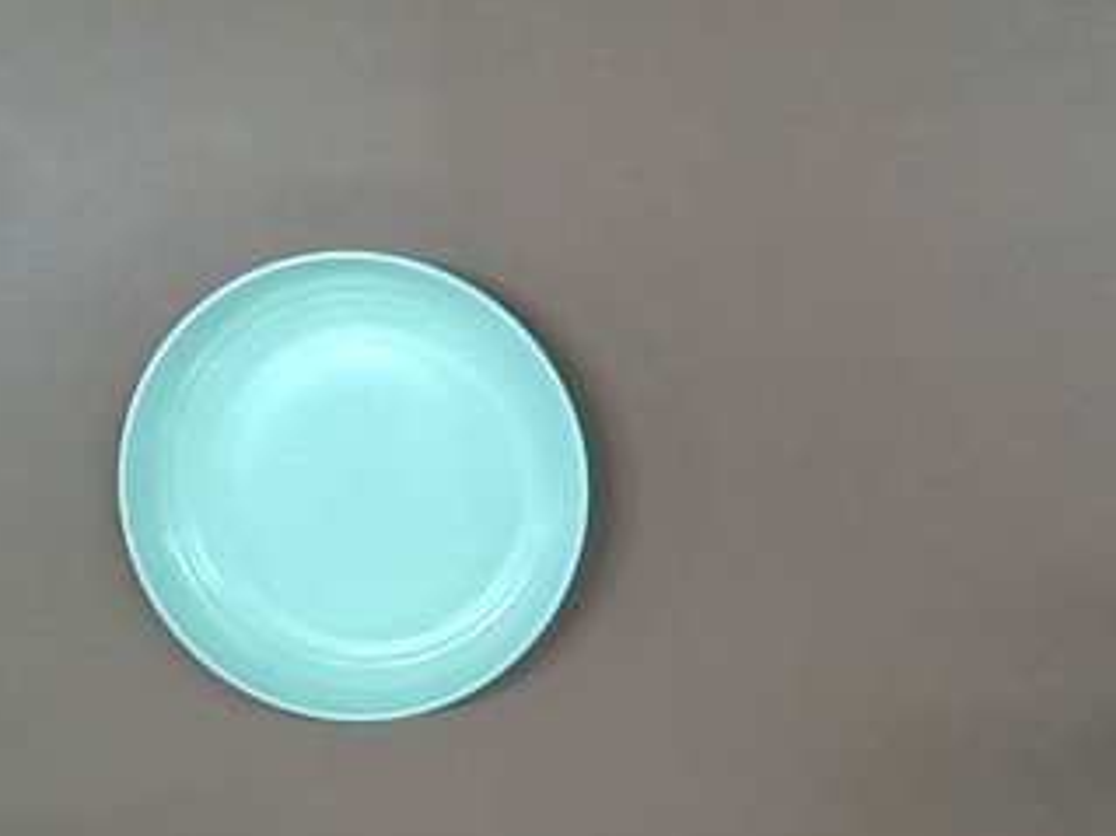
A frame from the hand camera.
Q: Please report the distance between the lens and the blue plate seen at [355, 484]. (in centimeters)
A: approximately 58.6 centimeters
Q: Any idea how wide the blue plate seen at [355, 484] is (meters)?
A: approximately 0.197 meters
